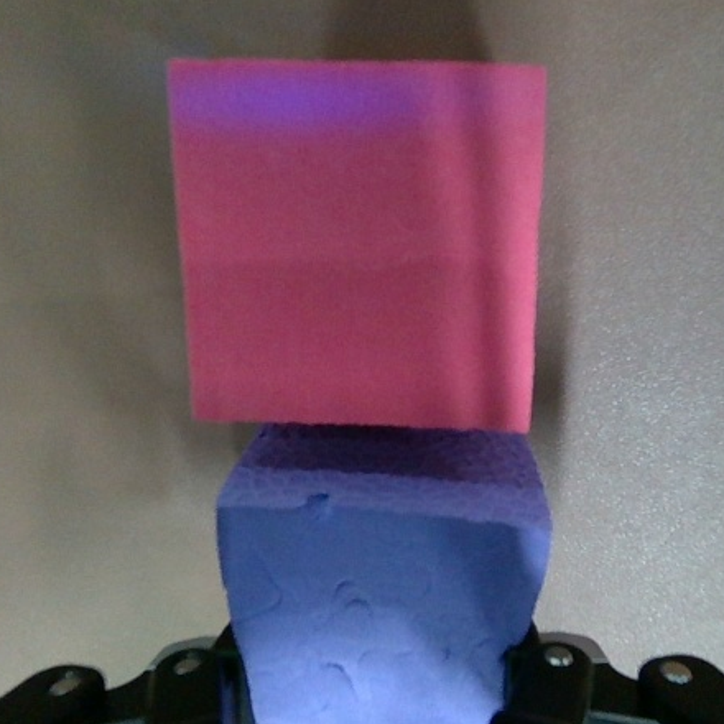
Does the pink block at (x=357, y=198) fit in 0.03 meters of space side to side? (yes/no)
No.
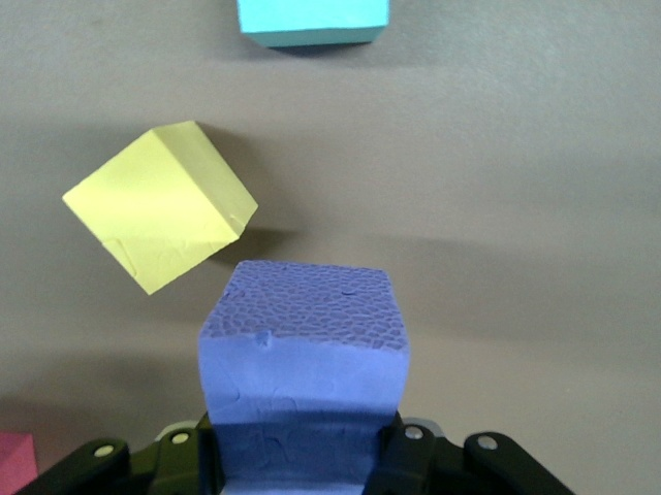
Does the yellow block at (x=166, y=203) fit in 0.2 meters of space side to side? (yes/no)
Yes.
